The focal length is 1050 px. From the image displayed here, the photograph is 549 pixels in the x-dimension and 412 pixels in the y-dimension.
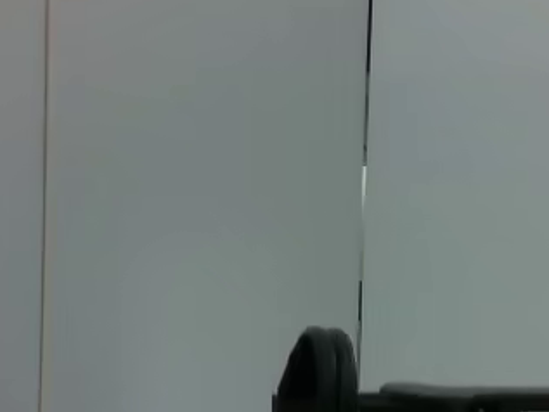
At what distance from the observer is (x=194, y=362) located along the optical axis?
730 mm

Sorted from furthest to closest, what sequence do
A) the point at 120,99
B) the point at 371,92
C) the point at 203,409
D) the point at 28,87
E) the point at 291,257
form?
the point at 371,92, the point at 291,257, the point at 203,409, the point at 120,99, the point at 28,87

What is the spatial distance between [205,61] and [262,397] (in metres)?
0.261

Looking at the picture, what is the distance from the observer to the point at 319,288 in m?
0.893

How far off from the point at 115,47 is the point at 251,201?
0.189 meters

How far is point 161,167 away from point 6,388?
195 mm

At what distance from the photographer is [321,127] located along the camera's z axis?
0.890 metres

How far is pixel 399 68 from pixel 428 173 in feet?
0.321

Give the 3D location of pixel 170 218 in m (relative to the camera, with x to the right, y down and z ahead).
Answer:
(-0.070, 0.008, 0.706)

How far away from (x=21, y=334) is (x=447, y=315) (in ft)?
1.463

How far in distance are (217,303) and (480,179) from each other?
0.279 meters

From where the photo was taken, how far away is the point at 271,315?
0.821 metres

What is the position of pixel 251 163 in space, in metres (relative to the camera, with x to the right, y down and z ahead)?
(-0.017, -0.032, 0.797)

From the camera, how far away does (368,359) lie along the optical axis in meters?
0.952

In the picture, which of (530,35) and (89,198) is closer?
(89,198)

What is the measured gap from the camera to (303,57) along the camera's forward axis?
86.3cm

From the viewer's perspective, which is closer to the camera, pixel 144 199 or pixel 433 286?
pixel 144 199

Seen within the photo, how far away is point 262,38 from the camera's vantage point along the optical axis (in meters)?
0.809

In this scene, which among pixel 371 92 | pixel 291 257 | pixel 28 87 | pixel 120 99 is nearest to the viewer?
pixel 28 87

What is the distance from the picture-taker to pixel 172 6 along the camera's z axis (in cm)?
70.9

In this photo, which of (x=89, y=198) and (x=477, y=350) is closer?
(x=89, y=198)

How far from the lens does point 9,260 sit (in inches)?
22.51

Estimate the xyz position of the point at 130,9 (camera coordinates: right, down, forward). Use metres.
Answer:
(-0.091, -0.123, 0.670)
